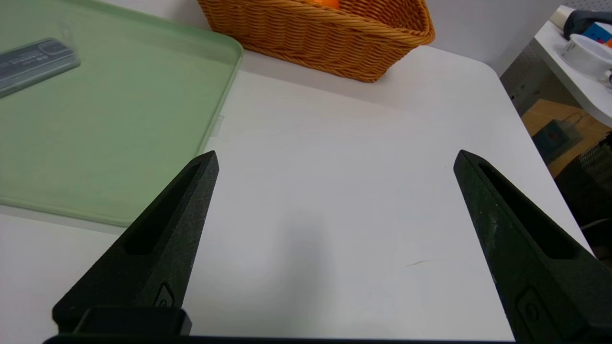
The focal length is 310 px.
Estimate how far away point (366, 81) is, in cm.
41.1
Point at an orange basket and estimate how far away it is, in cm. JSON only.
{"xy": [349, 41], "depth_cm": 35.1}
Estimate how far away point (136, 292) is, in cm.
6.3
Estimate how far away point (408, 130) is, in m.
0.371
